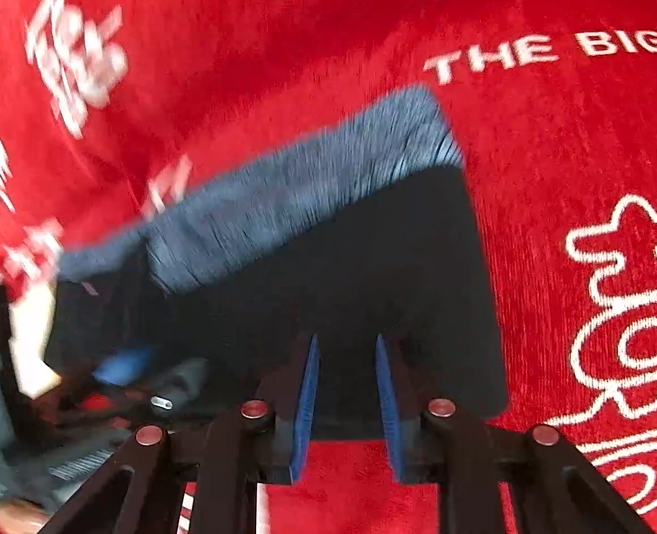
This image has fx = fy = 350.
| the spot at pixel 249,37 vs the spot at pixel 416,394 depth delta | 14.6 centimetres. |
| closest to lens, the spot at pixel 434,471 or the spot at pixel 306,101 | The spot at pixel 434,471. |
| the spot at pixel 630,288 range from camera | 12.3 centimetres. |
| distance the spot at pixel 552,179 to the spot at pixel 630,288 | 7.2 centimetres. |
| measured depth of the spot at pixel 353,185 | 17.1 centimetres. |
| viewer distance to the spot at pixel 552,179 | 15.5 centimetres. |
